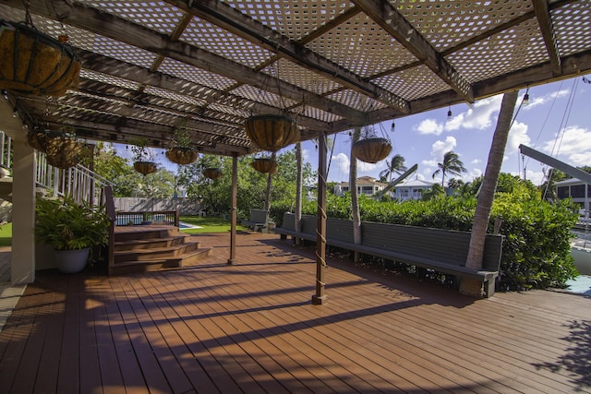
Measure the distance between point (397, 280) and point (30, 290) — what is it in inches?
210

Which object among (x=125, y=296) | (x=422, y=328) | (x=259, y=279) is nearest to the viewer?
(x=422, y=328)

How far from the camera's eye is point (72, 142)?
149 inches

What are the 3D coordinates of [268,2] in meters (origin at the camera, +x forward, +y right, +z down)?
(1.87, -0.17, -1.25)

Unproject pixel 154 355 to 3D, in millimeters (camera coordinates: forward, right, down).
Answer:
(2369, -1144, 1290)

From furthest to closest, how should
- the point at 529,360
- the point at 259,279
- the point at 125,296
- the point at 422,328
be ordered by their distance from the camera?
the point at 259,279 → the point at 125,296 → the point at 422,328 → the point at 529,360

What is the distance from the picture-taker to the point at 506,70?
268 centimetres

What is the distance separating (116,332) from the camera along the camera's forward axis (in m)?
2.77

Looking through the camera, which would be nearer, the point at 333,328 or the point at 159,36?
the point at 159,36

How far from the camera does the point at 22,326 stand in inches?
113

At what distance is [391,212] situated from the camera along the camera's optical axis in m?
6.13

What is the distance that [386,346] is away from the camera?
2.61 m

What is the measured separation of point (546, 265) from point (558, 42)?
359 cm

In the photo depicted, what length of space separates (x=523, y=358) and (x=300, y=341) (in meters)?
1.87

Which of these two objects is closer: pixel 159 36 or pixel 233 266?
pixel 159 36

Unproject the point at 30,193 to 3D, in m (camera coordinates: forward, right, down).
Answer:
(4.31, -3.92, -0.05)

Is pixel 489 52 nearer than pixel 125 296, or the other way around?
pixel 489 52

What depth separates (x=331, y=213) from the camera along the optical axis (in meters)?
7.69

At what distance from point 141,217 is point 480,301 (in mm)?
8640

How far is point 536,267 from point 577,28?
358 cm

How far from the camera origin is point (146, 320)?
10.0ft

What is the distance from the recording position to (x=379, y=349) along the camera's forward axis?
255cm

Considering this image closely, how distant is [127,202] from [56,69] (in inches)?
750
